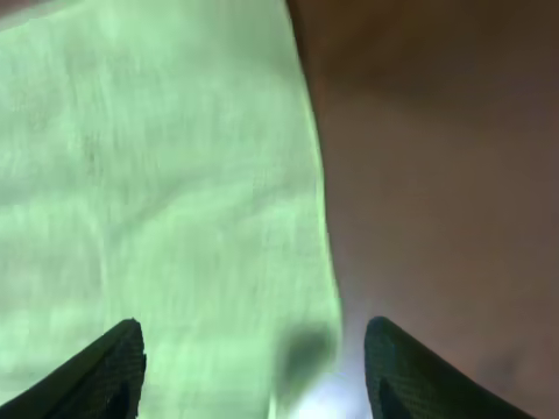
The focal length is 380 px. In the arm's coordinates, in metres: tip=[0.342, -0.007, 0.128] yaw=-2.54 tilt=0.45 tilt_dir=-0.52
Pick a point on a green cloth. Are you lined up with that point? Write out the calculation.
Green cloth: at (104, 120)
Spot straight below the gripper: (297, 259)
Gap right in the image ≈ -0.129 m
Gap up in the image ≈ 0.090 m
Image right, in the arm's axes = (cos(yaw), sin(yaw)) = (cos(-2.54), sin(-2.54)) = (-0.824, -0.566)
Image up, in the arm's axes = (-sin(yaw), cos(yaw)) = (0.566, -0.824)
Move = gap right × image right + gap up × image up = -0.129 × (-0.824, -0.566) + 0.090 × (0.566, -0.824) = (0.157, -0.001) m
Goal = tip + move = (0.342, -0.007) + (0.157, -0.001) = (0.499, -0.008) m
Distance to move = √(0.157² + (-0.001)²) = 0.157 m
Lined up (within 0.02 m)? 0.157 ≥ 0.02, so no
